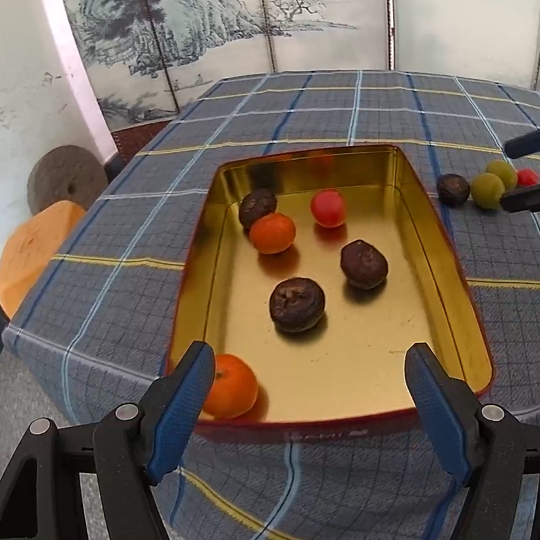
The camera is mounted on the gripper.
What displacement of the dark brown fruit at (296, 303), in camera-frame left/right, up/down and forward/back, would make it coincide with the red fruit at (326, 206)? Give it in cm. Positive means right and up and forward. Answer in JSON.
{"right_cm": 2.3, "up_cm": 7.4, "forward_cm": 6.0}
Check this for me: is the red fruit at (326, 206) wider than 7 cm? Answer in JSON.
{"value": false}
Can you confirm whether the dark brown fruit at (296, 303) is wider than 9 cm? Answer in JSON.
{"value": false}
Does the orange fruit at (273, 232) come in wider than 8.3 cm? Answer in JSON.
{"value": false}
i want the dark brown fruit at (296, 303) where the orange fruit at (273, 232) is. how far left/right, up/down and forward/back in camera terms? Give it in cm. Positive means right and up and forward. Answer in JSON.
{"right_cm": -2.0, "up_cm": 5.0, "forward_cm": 4.1}
